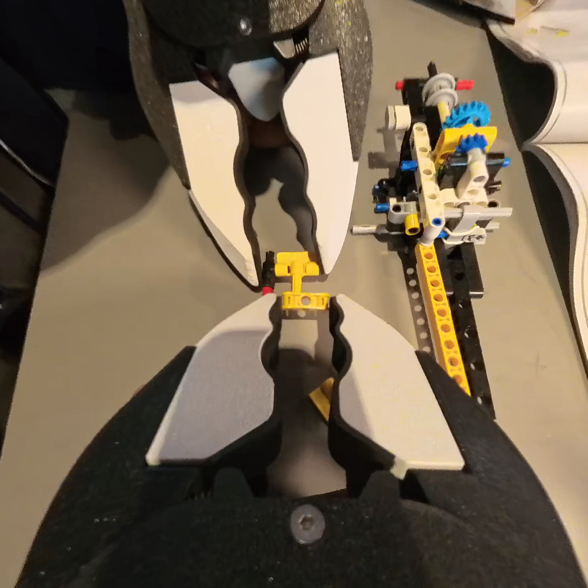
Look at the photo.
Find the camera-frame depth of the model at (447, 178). Around 0.146 m
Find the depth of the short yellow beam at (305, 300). Around 0.143 m
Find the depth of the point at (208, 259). Around 0.191 m
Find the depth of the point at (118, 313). Around 0.180 m
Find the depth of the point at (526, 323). Around 0.158 m
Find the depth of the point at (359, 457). Around 0.066 m
